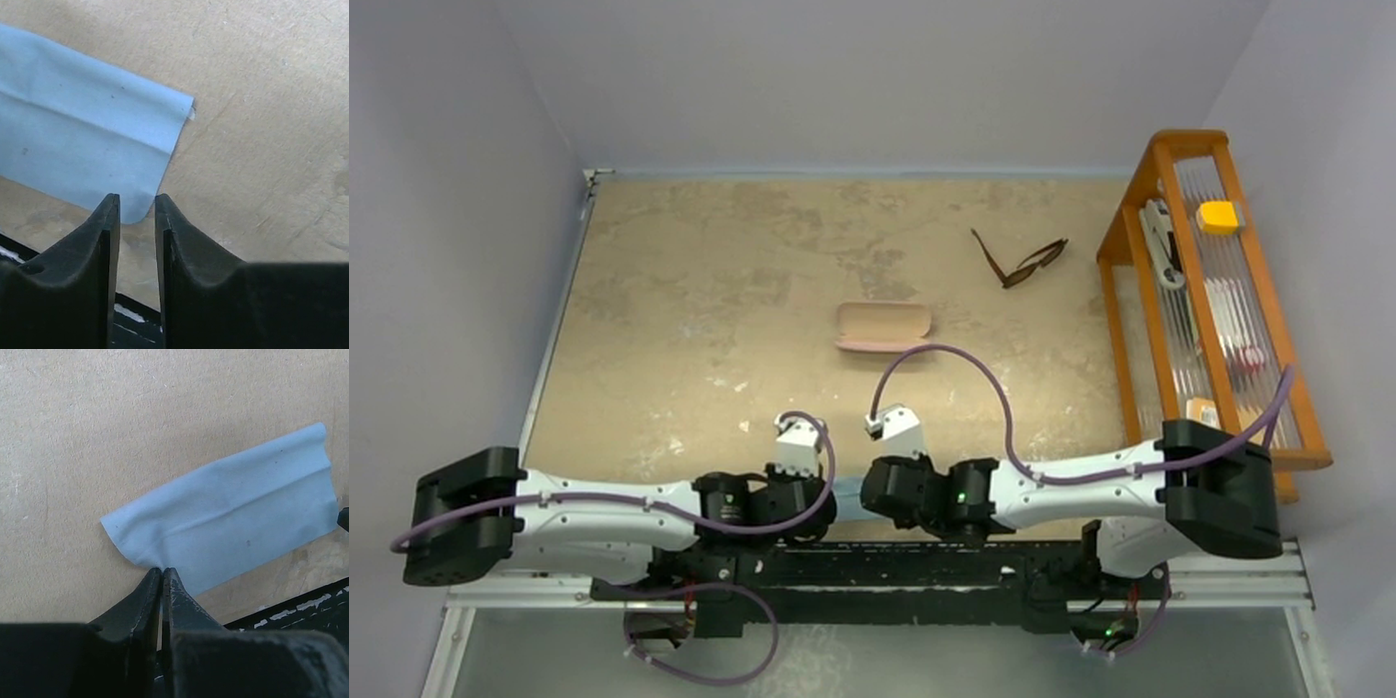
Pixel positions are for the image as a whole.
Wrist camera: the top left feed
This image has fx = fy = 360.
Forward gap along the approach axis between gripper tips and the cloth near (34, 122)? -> Roughly 3.8 cm ahead of the tips.
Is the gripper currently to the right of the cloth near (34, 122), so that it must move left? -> yes
